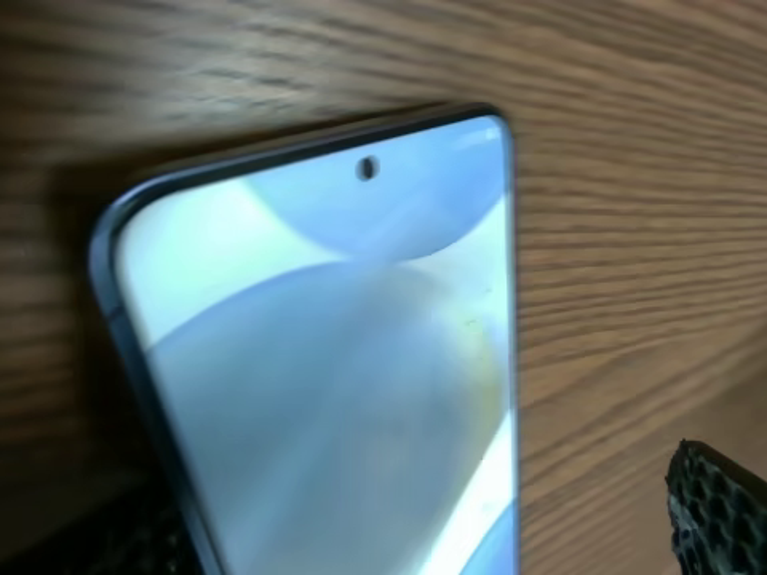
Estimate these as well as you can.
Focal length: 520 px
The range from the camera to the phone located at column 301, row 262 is 81 millimeters.
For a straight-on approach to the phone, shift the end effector 20 millimeters left and 40 millimeters up.
